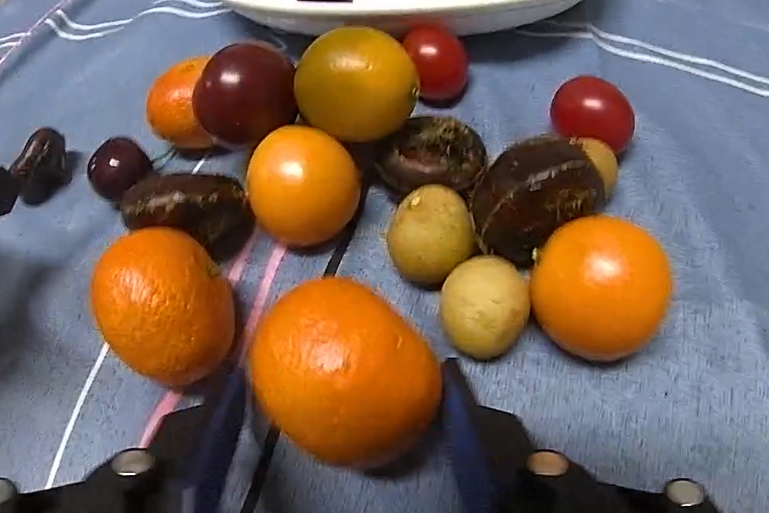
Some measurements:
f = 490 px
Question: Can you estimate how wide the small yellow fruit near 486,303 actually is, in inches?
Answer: 0.9 inches

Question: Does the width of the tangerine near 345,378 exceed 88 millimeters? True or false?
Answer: false

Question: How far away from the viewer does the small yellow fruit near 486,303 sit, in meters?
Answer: 0.117 meters

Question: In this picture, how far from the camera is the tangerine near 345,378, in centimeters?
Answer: 9.0 centimeters

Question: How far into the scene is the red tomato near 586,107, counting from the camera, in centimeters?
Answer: 14.8 centimeters

